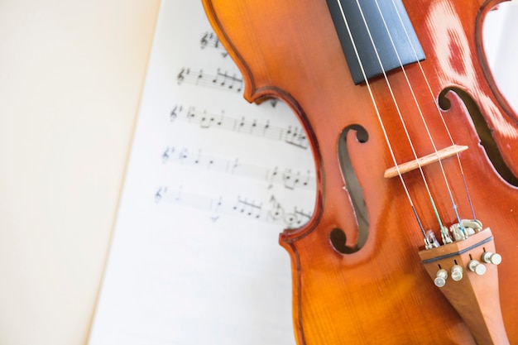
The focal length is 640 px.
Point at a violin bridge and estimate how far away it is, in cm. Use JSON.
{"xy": [424, 160], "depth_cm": 33.1}
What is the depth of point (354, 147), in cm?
34.4
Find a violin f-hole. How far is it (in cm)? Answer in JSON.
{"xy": [352, 194], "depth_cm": 34.0}
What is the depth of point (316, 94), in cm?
35.5
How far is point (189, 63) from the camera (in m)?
0.429
